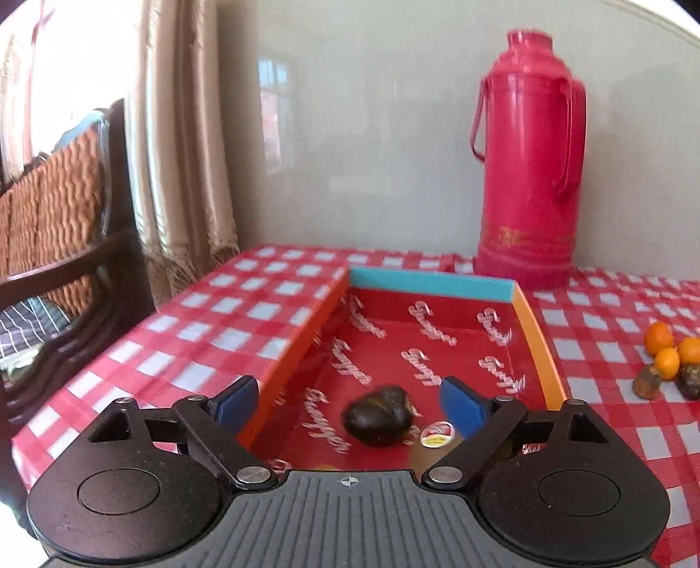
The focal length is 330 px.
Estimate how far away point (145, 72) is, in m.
0.392
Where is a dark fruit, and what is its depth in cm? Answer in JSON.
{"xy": [378, 422], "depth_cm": 17.9}
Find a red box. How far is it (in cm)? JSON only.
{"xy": [431, 284], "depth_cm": 30.3}
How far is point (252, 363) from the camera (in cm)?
27.9
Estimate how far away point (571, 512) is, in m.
0.041
